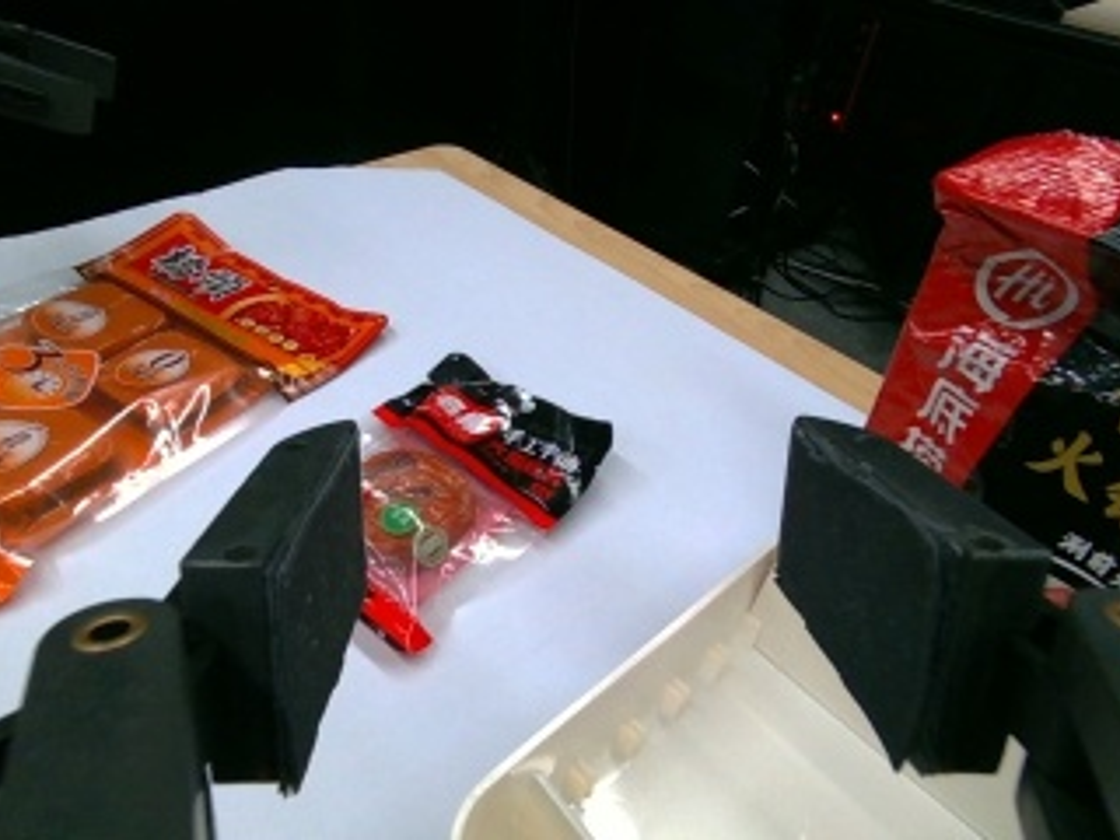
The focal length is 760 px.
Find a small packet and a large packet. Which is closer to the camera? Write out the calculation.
Small packet: at (481, 456), depth ≈ 37.4 cm
Large packet: at (1069, 383), depth ≈ 21.6 cm
Comparison: 21.6 < 37.4
Closer: large packet
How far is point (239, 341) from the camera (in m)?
0.434
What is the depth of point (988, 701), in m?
0.071
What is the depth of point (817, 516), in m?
0.091
